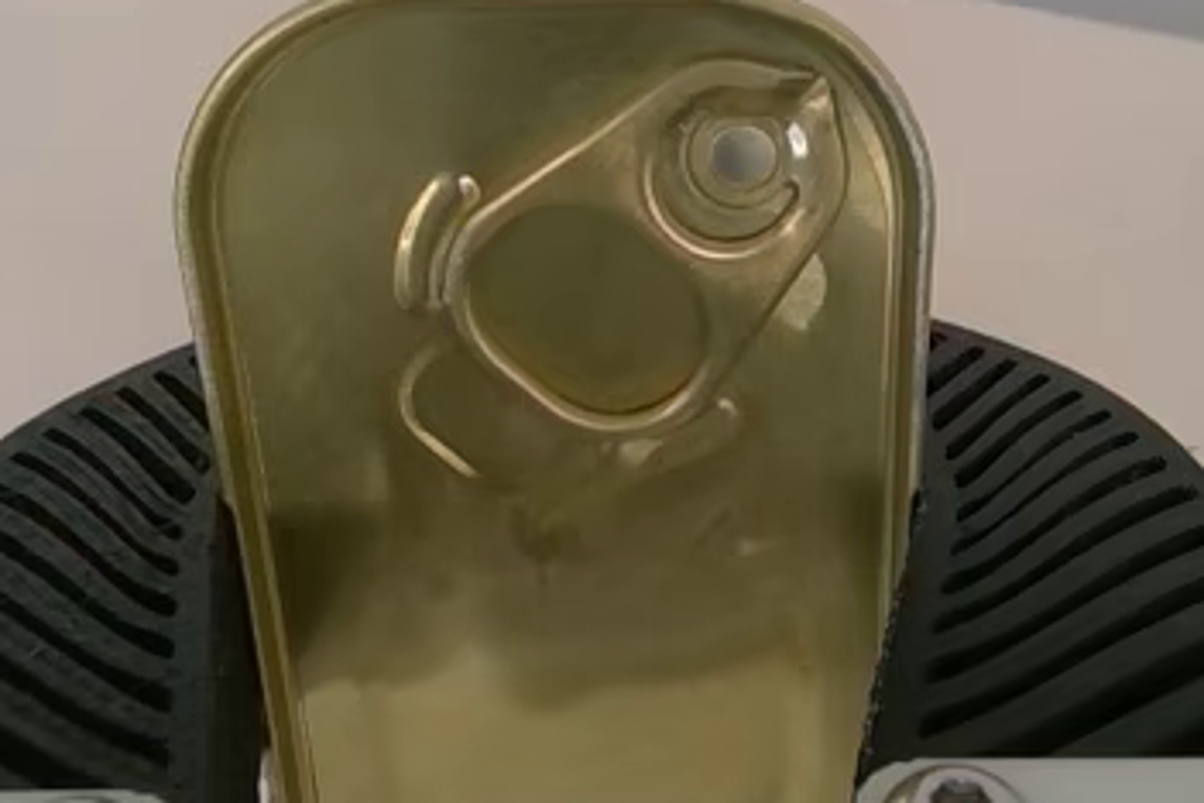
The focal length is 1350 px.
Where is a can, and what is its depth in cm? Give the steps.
Location: (557, 252)
Endpoints: (224, 497), (910, 497)
Size in the image = 910 - 224 = 686 px
True size ≈ 4.8 cm
Depth = focal length * true size / size in the image = 1350 * 4.8 / 686 = 9.4 cm
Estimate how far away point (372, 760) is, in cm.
10.2
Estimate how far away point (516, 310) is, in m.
0.093
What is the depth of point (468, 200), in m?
0.091
